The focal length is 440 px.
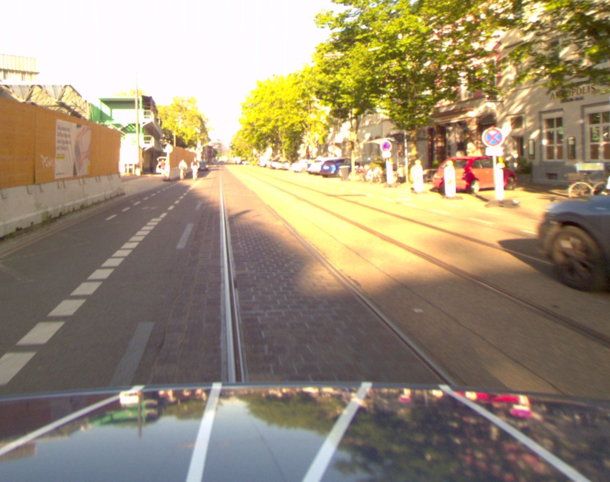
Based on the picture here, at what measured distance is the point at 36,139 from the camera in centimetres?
988

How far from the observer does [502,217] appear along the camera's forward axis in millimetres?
14515

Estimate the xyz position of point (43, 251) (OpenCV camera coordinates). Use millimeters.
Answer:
(-5183, 271, 8121)

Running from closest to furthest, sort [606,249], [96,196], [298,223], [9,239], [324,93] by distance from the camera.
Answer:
[606,249], [9,239], [298,223], [96,196], [324,93]

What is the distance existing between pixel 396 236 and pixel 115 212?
8906 mm

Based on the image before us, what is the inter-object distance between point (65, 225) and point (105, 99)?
134 ft

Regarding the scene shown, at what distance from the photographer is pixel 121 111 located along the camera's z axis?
1824 inches

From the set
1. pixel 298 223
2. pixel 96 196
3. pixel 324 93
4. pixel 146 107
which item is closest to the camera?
pixel 298 223

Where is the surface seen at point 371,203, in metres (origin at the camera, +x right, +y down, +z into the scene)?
(2.31, -1.45, 17.29)

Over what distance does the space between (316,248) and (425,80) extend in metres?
21.4

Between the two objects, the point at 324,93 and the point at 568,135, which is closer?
the point at 568,135

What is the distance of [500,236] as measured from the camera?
10.7 meters

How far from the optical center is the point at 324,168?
122 feet

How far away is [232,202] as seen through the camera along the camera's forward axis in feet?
57.3

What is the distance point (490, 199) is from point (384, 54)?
8122mm

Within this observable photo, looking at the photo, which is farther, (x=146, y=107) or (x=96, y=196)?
(x=146, y=107)

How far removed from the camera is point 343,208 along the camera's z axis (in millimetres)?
15695

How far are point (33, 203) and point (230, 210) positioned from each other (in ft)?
19.9

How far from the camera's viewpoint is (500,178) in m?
19.9

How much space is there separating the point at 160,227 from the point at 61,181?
391 centimetres

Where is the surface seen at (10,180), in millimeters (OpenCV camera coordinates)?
(-6682, -1285, 8918)

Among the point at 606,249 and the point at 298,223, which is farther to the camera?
the point at 298,223

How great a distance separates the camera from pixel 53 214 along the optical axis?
36.4ft
